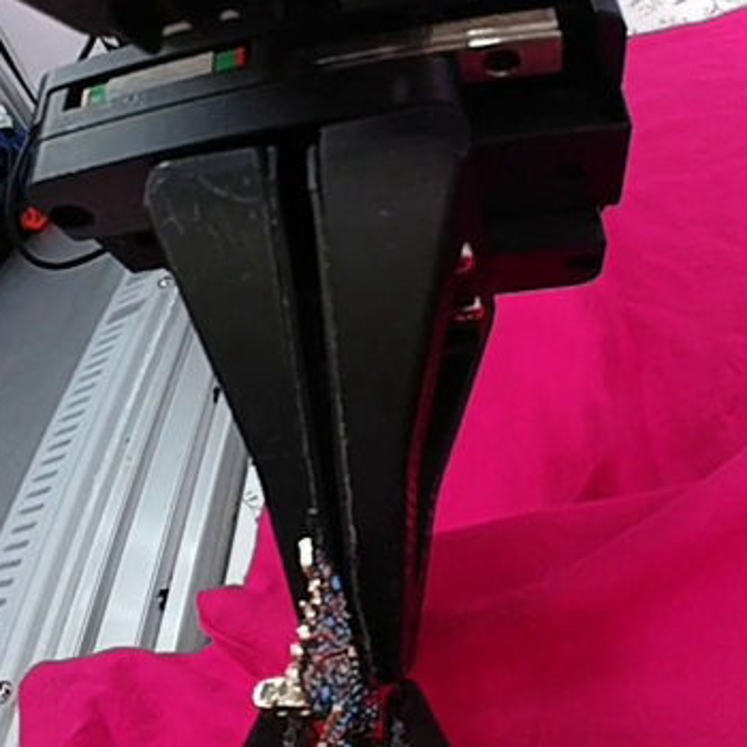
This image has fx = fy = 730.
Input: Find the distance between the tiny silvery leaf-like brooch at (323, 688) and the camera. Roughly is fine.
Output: In camera coordinates, the tiny silvery leaf-like brooch at (323, 688) has a depth of 8 cm.
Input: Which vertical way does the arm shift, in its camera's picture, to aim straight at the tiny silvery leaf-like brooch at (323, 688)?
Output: Aiming the end effector at the tiny silvery leaf-like brooch at (323, 688) requires, in the camera image, a move up.
